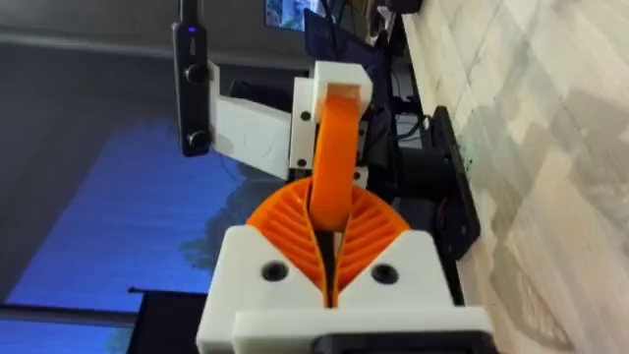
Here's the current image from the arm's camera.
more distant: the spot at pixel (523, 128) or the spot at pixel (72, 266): spot at pixel (72, 266)
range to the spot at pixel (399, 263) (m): 0.13
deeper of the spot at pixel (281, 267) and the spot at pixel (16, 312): spot at pixel (16, 312)
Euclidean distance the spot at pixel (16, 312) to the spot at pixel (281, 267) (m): 2.64
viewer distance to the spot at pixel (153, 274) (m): 2.20
